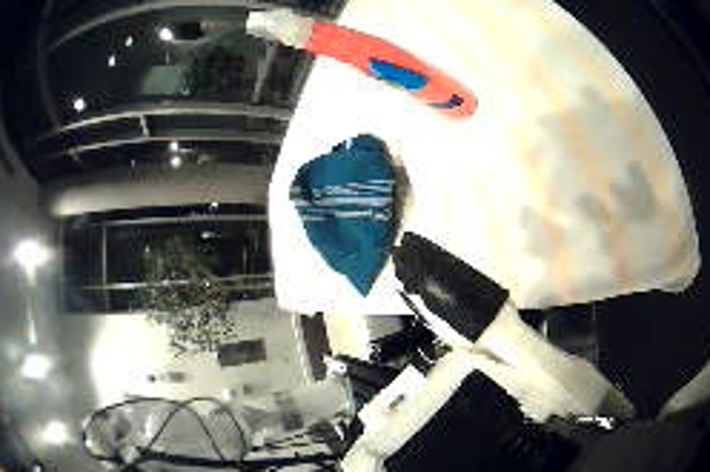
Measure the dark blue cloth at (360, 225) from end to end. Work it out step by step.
True size ≈ 23.7 cm
Edges: (330, 154), (379, 270)
Size in the image = √((379 - 330)² + (270 - 154)²) = 126 px
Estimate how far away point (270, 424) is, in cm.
33.8
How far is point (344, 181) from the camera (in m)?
0.36
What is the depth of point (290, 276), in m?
1.06
